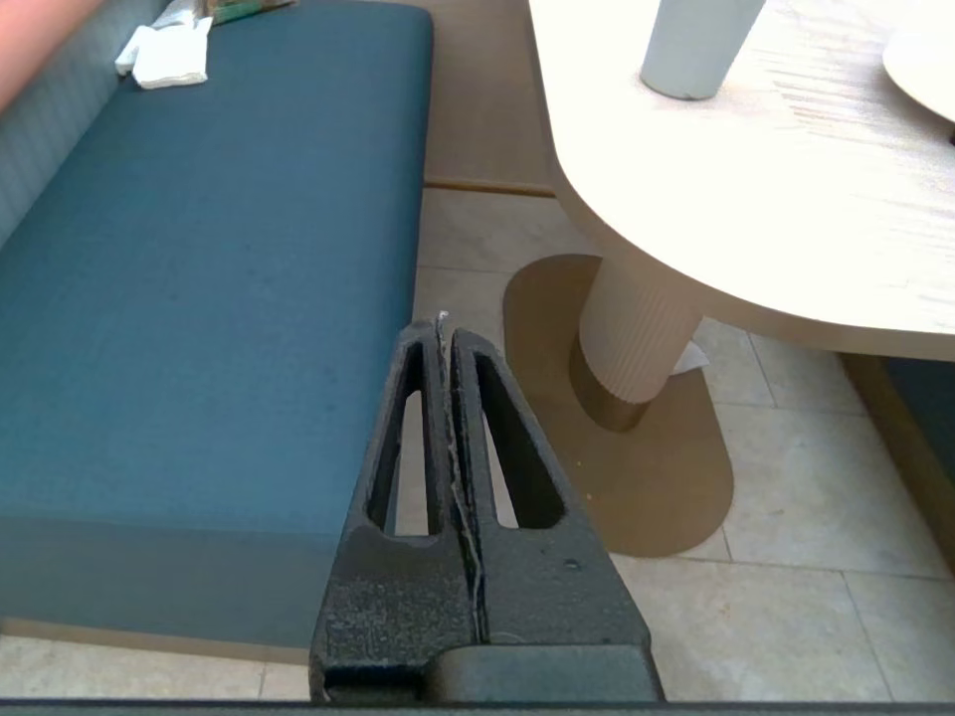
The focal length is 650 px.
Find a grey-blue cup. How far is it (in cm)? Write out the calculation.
Location: (682, 33)
Edge pixels: (653, 31), (736, 54)
Apparent span = √((736 − 653)² + (54 − 31)²) = 86 px
Physical span ≈ 6.1 cm
Distance from the camera = focal length × physical span / apparent span = 650 × 6.1 / 86 = 46.1 cm
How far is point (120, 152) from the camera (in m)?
0.965
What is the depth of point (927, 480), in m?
1.159
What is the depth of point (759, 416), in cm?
130.0
